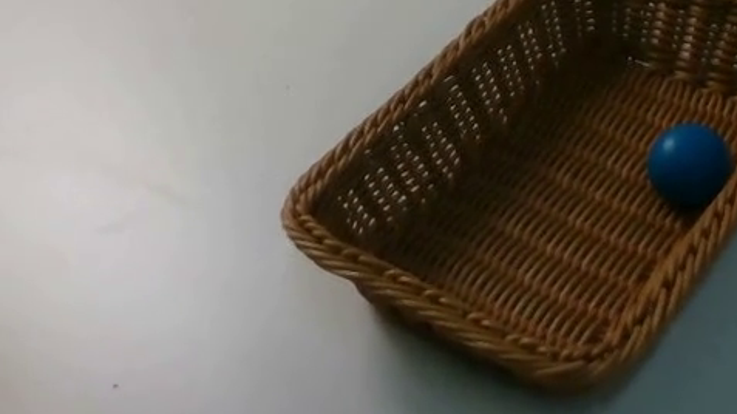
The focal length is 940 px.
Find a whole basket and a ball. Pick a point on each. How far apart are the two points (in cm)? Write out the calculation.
Whole basket: pixel (448, 136), depth ~ 53.5 cm
Ball: pixel (688, 162), depth ~ 49.4 cm
Difference across the image ~ 12.9 cm
Depth difference = 53.5 - 49.4 = 4.1 cm
Total distance = sqrt(difference across the image**2 + depth difference**2) = sqrt(12.9**2 + 4.1**2) = 13.5 cm
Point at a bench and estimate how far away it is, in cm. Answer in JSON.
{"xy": [155, 59], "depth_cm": 63.0}
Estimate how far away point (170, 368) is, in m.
0.466
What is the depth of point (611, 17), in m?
0.605
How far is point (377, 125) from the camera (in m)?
0.497
